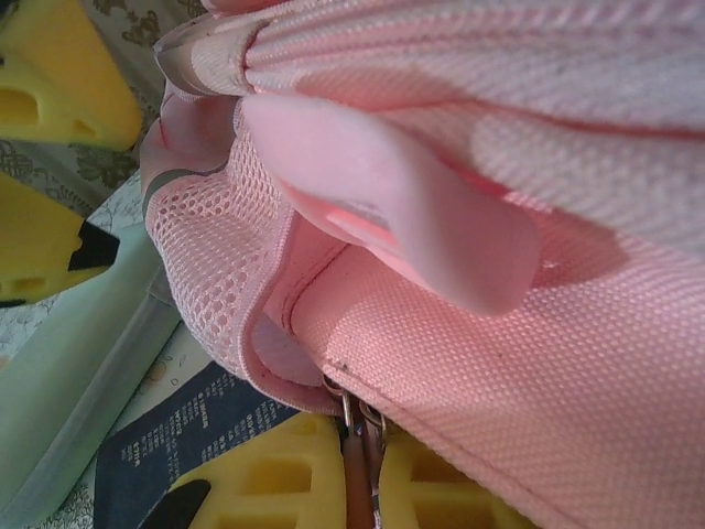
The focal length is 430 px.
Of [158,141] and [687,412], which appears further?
[158,141]

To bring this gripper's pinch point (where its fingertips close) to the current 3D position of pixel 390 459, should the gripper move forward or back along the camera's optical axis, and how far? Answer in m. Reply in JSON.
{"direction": "back", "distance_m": 0.026}

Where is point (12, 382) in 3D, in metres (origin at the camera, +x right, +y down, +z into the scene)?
(-0.172, 0.060, 0.213)

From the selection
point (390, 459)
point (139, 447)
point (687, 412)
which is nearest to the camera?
point (687, 412)

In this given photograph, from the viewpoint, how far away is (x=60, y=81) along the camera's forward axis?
0.096m

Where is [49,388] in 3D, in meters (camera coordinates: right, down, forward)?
(-0.144, 0.058, 0.200)

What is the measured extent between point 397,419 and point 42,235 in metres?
0.158

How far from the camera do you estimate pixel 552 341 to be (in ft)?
0.171

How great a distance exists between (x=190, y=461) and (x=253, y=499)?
12.9 cm

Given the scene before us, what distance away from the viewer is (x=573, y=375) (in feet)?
0.164

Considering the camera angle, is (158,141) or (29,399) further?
(29,399)

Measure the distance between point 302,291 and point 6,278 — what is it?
13.0 centimetres

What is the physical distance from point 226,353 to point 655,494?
6.2 cm

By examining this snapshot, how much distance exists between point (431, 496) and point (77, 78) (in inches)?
4.54

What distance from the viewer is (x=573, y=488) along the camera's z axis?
0.047m

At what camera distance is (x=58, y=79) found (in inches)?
3.77

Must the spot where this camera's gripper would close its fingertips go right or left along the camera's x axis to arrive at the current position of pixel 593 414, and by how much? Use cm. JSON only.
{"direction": "right", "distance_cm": 2.5}

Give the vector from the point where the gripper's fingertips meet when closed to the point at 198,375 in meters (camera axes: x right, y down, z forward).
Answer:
(-0.070, 0.013, 0.096)

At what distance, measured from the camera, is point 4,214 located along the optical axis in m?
0.153

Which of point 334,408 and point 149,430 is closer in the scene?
point 334,408

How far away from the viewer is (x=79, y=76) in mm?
102

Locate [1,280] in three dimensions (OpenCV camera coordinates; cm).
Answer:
(-12.0, 0.6, 14.4)

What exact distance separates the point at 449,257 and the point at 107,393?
22.0 centimetres

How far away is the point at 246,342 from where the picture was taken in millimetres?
69

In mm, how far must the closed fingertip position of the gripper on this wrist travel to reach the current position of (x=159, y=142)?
110

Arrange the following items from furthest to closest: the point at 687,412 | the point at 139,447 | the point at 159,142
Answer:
the point at 139,447 → the point at 159,142 → the point at 687,412

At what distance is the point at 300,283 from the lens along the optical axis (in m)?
0.074
